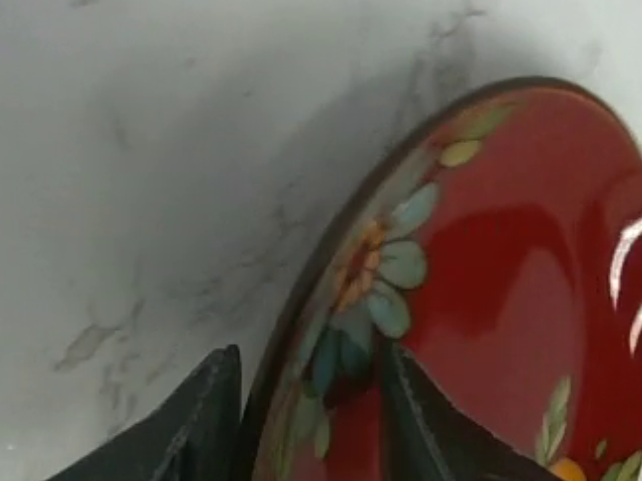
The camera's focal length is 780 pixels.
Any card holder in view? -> Nope.
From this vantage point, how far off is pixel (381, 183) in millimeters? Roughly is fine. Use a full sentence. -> The distance between the lens and pixel (381, 183) is 161 millimetres.
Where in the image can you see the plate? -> (504, 270)
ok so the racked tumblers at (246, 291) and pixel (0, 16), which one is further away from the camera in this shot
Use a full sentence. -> This photo doesn't show any racked tumblers.
